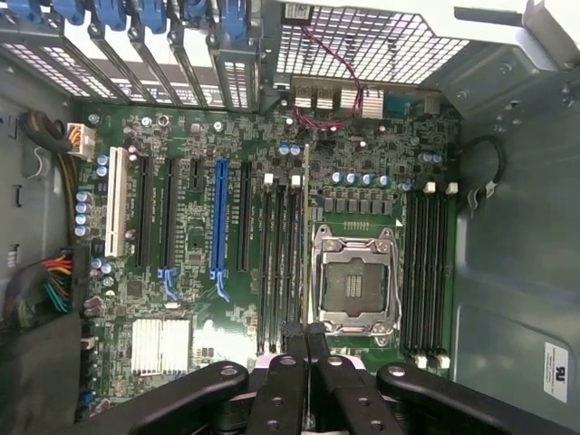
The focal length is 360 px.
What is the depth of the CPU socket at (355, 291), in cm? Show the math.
True span ≈ 8.3 cm
Opposite edges: (354, 335), (357, 238)
Span in pixels = √((357 - 354)² + (335 - 238)²) = 97 px
Distance from the camera = focal length × true span / span in pixels = 360 × 8.3 / 97 = 30.8 cm
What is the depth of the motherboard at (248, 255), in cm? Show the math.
True span ≈ 26.4 cm
Opposite edges: (91, 254), (405, 257)
Span in pixels = √((405 - 91)² + (257 - 254)²) = 314 px
Distance from the camera = focal length × true span / span in pixels = 360 × 26.4 / 314 = 30.3 cm
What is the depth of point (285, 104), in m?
0.293
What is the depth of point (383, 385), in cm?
9.6
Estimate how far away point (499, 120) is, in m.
0.258
